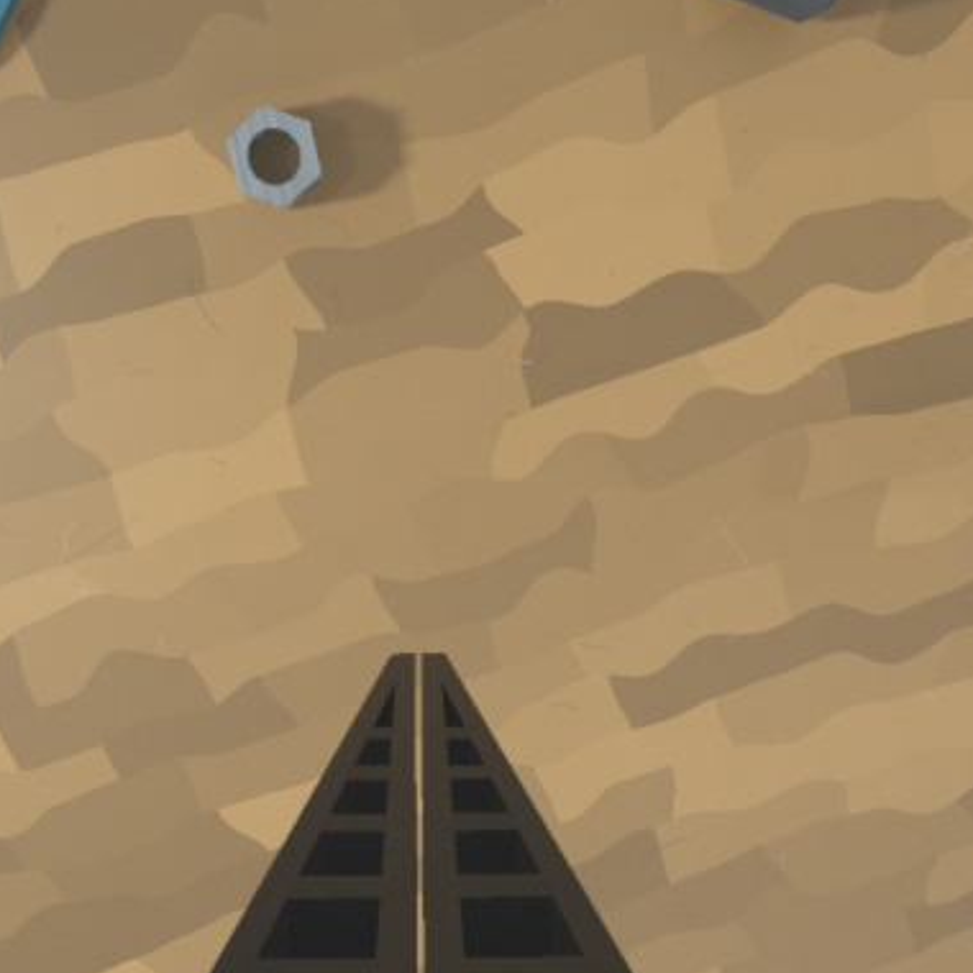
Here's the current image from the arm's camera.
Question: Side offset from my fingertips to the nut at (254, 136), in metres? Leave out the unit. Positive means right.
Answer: -0.037

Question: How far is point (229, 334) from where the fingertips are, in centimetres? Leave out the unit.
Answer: 12.9

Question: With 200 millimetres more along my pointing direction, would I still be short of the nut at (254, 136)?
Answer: No

